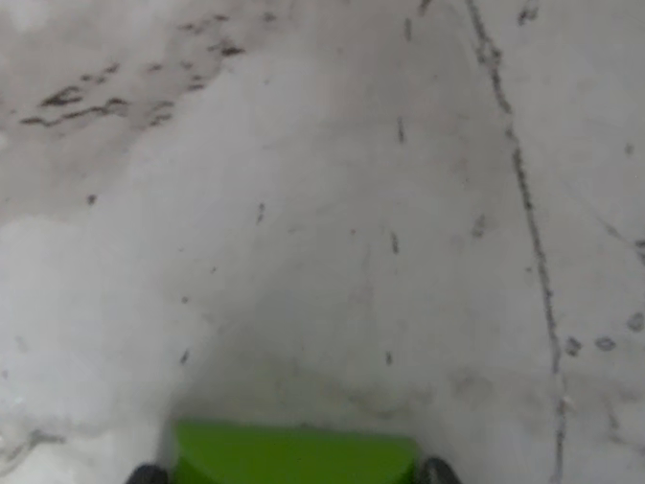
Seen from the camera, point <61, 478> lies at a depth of ten centimetres.
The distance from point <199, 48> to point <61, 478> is six centimetres.
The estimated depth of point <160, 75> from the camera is nine centimetres.
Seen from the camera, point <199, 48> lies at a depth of nine centimetres.
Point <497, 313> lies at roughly ten centimetres from the camera.
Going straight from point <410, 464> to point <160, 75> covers six centimetres.
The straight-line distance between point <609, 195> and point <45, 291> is eight centimetres.
